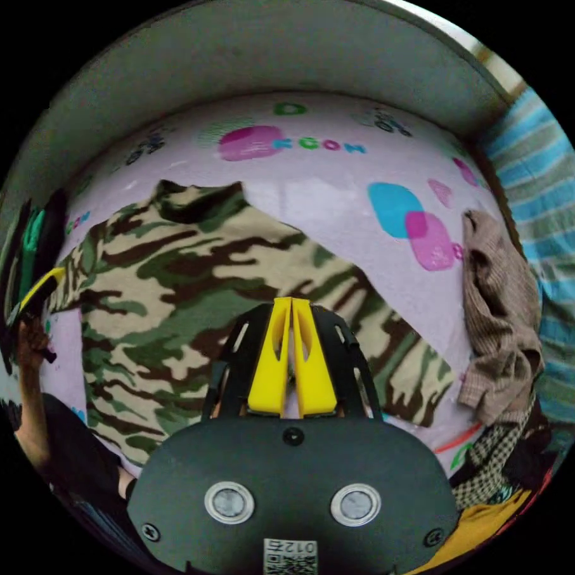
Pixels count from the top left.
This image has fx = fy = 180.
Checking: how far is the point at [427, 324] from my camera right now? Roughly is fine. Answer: 228 millimetres
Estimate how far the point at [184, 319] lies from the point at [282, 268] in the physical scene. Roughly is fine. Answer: 148 millimetres
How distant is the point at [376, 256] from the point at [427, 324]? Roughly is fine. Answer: 142 millimetres
